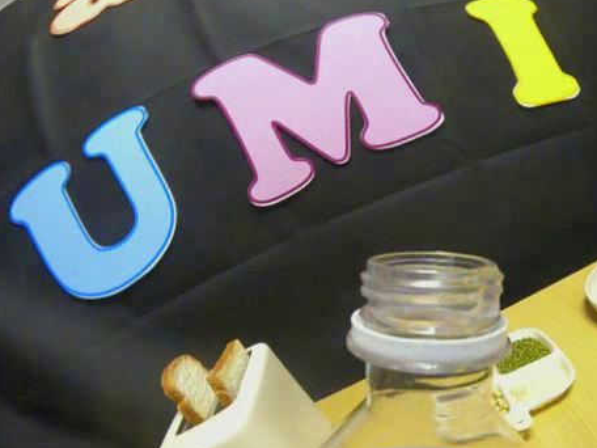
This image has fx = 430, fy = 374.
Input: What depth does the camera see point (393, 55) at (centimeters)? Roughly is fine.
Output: Approx. 70 centimeters.
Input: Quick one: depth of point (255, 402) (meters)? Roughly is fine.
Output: Approx. 0.33 meters.
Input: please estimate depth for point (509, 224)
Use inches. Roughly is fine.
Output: Approx. 27 inches.
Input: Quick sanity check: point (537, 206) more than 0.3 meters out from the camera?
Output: Yes.
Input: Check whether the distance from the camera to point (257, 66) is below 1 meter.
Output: Yes.
